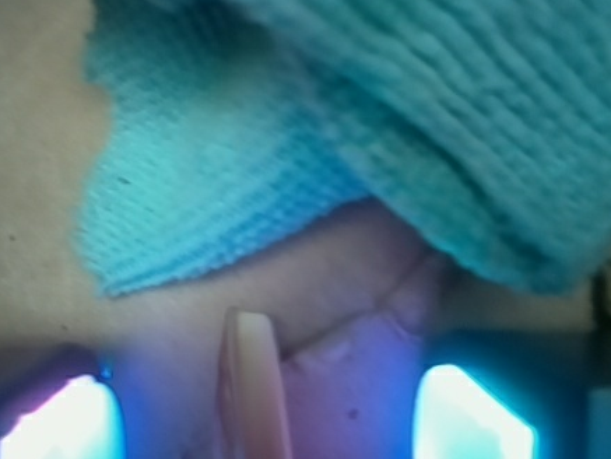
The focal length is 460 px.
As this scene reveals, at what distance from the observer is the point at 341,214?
6.6 centimetres

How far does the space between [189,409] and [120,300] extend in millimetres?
18

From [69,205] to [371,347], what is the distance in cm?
4.6

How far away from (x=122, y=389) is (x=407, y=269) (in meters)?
0.043

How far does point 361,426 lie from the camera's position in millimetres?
65

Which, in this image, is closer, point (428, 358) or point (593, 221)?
point (593, 221)

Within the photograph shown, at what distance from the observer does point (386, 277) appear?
0.216ft

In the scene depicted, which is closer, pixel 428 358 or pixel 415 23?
pixel 415 23

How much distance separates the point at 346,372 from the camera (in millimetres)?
65

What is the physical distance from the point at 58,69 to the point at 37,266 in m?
0.028

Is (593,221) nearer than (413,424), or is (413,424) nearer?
(593,221)

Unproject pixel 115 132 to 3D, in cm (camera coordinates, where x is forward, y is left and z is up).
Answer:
(5.8, 2.5, 1.3)

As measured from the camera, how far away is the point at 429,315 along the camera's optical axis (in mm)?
66

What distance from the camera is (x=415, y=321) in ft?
0.216

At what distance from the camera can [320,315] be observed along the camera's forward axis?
0.065 meters

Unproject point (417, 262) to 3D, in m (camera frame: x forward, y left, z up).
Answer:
(0.066, -0.015, -0.005)

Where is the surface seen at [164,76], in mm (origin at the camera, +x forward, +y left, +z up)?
(53, 17, 18)

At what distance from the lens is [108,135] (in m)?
0.061

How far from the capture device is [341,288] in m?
0.065
